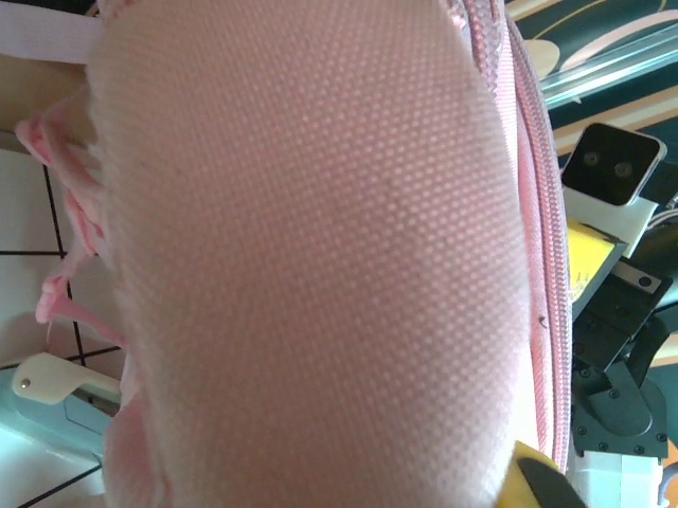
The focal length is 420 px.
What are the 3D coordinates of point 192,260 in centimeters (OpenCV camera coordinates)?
(-2.0, 0.1, 5.8)

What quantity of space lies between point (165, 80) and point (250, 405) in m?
0.048

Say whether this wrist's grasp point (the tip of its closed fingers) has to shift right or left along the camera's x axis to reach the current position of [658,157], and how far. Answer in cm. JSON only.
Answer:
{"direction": "right", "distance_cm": 18.2}

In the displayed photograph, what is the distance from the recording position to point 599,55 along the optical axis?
60.8 cm

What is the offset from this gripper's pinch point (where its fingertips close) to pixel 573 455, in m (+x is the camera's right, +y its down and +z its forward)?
(0.184, 0.122, 0.231)

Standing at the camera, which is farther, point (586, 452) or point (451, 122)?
point (586, 452)

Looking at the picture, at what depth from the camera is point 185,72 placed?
6.0 cm

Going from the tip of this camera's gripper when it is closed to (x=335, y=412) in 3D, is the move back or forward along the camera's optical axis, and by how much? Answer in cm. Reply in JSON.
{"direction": "back", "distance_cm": 3.9}

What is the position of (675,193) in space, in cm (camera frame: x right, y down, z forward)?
(19.4, -3.6, 23.7)

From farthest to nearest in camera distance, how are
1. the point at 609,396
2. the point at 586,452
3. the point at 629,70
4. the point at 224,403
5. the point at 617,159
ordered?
1. the point at 629,70
2. the point at 586,452
3. the point at 609,396
4. the point at 617,159
5. the point at 224,403

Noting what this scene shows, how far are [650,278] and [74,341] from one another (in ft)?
1.486

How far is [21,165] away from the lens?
386 mm

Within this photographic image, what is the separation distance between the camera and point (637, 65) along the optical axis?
0.612m

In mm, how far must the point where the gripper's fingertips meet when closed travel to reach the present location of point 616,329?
208

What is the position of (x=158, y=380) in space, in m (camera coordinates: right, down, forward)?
(-0.026, 0.018, 0.060)

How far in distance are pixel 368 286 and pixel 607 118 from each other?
29.29 inches

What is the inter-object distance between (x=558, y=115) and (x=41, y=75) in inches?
26.88

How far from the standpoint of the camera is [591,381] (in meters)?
0.293

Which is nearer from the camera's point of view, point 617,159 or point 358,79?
point 358,79

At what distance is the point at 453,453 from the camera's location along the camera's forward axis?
56 mm

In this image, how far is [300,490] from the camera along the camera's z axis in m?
0.054

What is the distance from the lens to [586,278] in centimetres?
19.7

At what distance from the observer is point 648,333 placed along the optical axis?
29.4 centimetres

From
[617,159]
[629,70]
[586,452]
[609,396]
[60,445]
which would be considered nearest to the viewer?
[617,159]

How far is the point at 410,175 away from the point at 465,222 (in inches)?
0.42

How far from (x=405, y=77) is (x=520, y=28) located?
1.717 feet

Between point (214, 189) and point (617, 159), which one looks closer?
point (214, 189)
